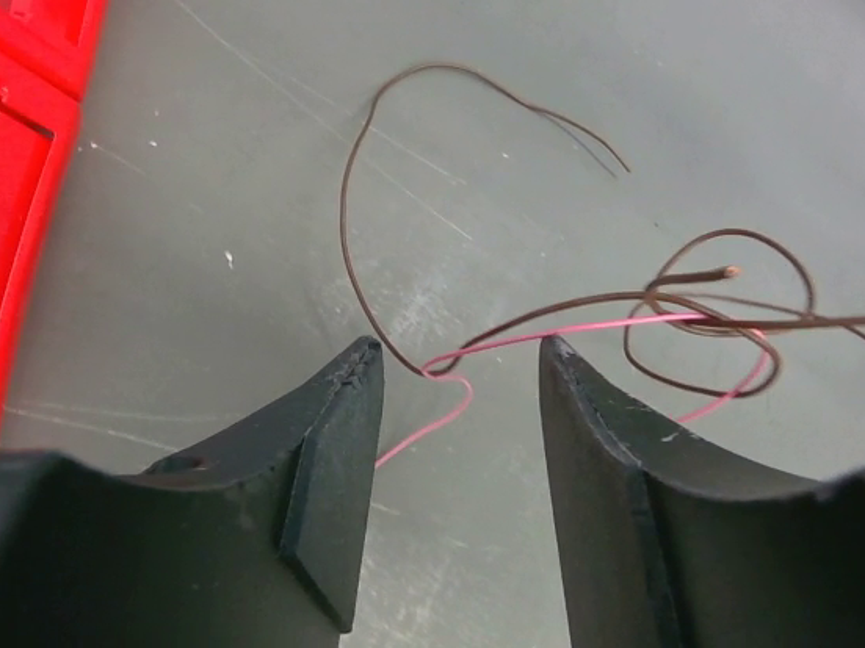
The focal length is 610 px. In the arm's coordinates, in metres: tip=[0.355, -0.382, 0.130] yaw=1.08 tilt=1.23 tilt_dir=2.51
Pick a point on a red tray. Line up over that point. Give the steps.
Red tray: at (10, 122)
Where the gripper would land: (362, 403)
Error right in the image ~ -0.125 m
Error up in the image ~ 0.073 m
Image right, in the arm's axes = (cos(yaw), sin(yaw)) = (cos(1.08), sin(1.08)) = (0.471, 0.882)
Image up, in the arm's axes = (-sin(yaw), cos(yaw)) = (-0.882, 0.471)
Move = error right * image right + error up * image up = -0.125 * (0.471, 0.882) + 0.073 * (-0.882, 0.471) = (-0.123, -0.076) m
New position = tip + move = (0.355, -0.382) + (-0.123, -0.076) = (0.232, -0.458) m
Distance to move = sqrt((-0.123)**2 + (-0.076)**2) = 0.145 m
Lined up before the move (within 0.02 m)? 0.145 >= 0.02, so no
